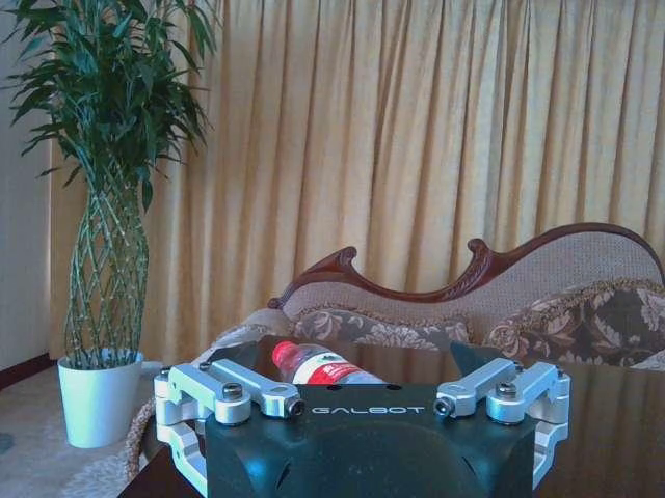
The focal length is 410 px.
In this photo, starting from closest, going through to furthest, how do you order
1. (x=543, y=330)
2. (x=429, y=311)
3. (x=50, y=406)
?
(x=543, y=330) → (x=429, y=311) → (x=50, y=406)

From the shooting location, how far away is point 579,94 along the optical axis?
2242 millimetres

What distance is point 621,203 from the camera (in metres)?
2.254

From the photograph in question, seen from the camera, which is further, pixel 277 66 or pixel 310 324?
pixel 277 66

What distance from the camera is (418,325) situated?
1622 mm

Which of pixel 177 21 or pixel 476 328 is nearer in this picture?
pixel 476 328

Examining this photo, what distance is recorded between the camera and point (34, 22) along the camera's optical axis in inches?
62.55

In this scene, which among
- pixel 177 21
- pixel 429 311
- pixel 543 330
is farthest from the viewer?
pixel 177 21

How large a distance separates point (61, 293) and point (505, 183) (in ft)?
8.714

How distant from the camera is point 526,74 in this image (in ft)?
7.372

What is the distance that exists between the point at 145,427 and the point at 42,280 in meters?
1.972

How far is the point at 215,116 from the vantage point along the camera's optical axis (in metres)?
2.326

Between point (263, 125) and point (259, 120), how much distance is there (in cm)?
3.3

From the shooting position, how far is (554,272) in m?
1.707

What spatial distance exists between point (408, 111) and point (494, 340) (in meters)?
1.372

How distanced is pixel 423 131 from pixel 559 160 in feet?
2.566

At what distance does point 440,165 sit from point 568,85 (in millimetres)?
831

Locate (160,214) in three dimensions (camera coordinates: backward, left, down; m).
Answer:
(-2.370, 1.007, -0.235)

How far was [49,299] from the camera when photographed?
2.432 meters

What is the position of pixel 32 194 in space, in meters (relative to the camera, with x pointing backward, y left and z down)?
(-2.278, 1.690, -0.338)

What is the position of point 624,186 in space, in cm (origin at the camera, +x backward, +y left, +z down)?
(-224.7, -161.1, -37.9)

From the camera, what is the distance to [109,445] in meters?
1.709

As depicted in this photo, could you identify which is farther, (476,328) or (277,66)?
(277,66)
